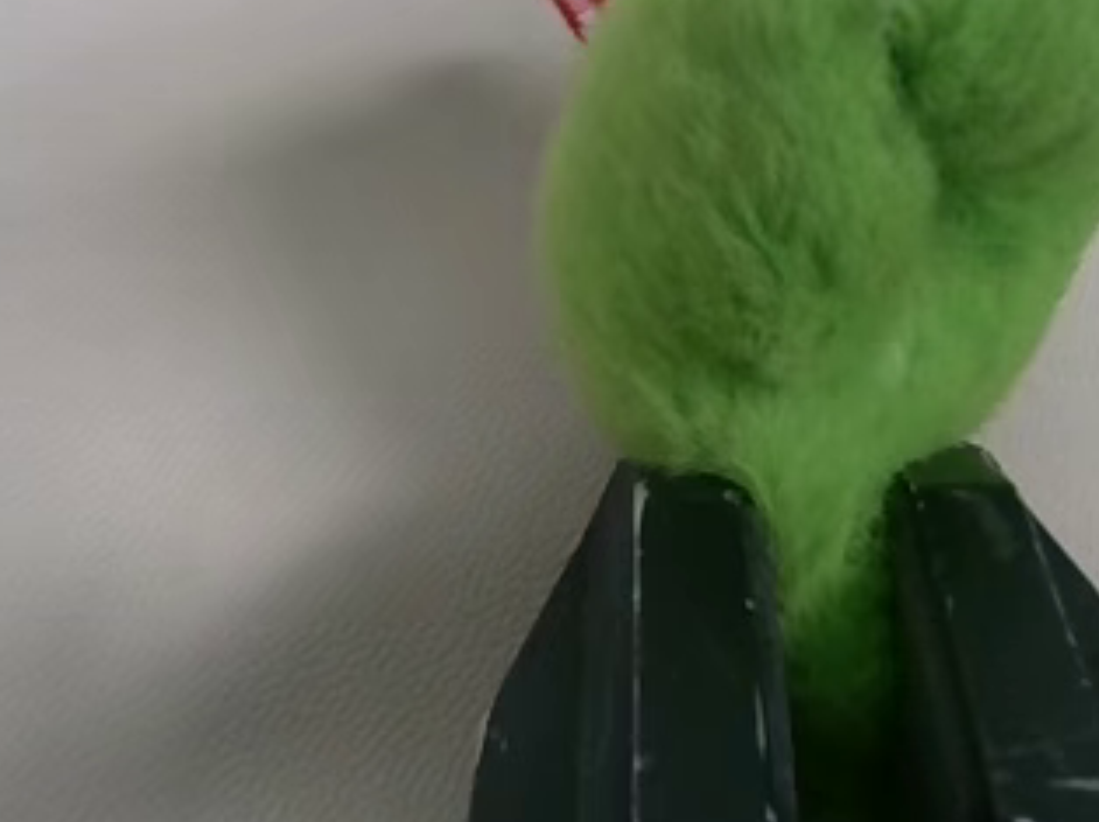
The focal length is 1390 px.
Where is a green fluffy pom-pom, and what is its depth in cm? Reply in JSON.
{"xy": [862, 99], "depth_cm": 7.6}
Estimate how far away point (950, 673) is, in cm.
6.9
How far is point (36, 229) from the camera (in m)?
0.12
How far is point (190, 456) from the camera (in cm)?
10.8
